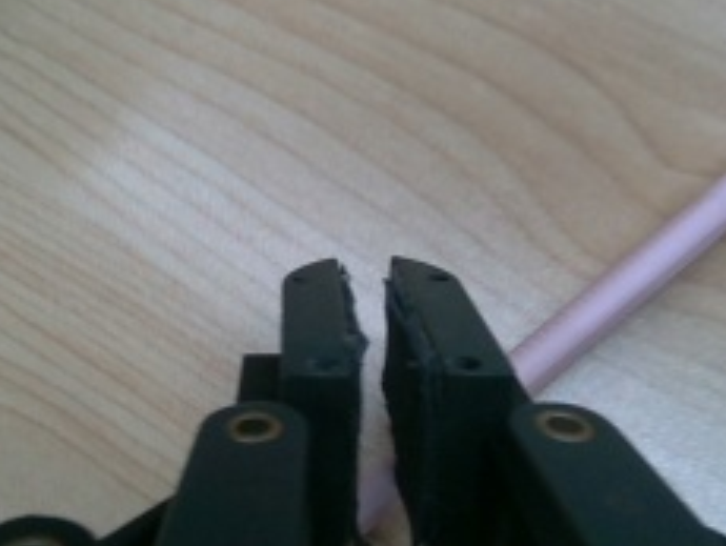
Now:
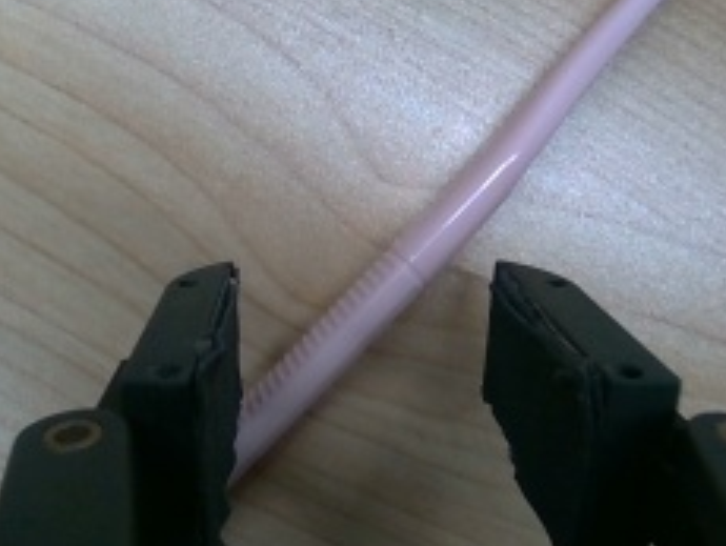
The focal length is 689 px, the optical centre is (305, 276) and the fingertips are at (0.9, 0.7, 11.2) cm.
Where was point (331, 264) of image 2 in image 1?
[620, 228]
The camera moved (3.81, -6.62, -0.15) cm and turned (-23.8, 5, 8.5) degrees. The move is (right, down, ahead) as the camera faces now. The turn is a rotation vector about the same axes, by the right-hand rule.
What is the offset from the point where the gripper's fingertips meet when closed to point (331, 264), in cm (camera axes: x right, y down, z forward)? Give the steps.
Same point in image 1: (620, 228)
Lens distortion: small
With the camera's turn undone = (620, 228) rotated by (23.8, -5, -8.5) degrees = (553, -128)
Parallax in y = -128 − 264 = -392 px
Pixels from centre = -128 − 276 = -404 px
Depth = (focal length × move down − pixels from centre × move ahead) / parallax = (689 × (-6.62) − (-404) × (-0.15)) / (-392) = (-4561.18 − 60.6) / (-392) = -4621.78 / (-392) = 11.8 cm
Right of the camera = (x − centre x) × depth / focal length = (331 − 305) × 11.8 / 689 = 0.4 cm
Down from the camera = (y − centre y) × depth / focal length = (264 − 276) × 11.8 / 689 = -0.2 cm
Offset = (right, down, depth) − fingertips = (0.4, -0.2, 11.8) − (0.9, 0.7, 11.2) = (-0.5, -0.9, 0.6) cm
Would the fingertips close on that exact spot? maybe
